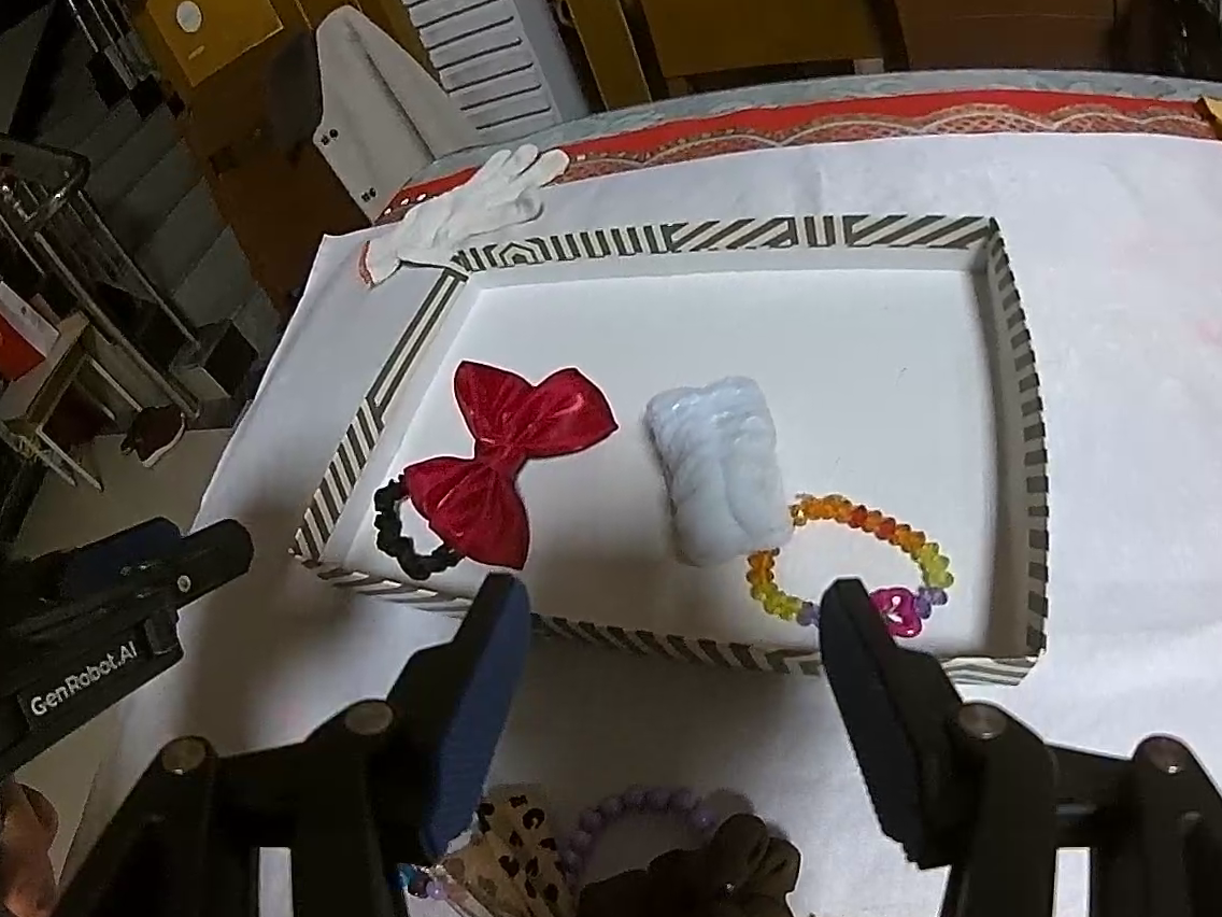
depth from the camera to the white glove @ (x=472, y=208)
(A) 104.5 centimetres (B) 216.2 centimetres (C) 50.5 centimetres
(C)

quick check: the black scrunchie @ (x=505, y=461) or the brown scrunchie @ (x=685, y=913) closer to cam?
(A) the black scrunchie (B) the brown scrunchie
(B)

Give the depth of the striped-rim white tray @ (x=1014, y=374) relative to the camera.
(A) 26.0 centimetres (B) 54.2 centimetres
(A)

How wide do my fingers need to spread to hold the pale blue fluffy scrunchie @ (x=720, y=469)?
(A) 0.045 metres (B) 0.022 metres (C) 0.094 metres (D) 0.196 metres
(A)

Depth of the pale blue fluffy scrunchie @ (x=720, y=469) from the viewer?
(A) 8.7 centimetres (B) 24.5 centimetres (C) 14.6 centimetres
(B)

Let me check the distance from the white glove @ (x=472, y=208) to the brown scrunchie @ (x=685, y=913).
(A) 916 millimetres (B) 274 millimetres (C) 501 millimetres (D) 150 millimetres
(C)

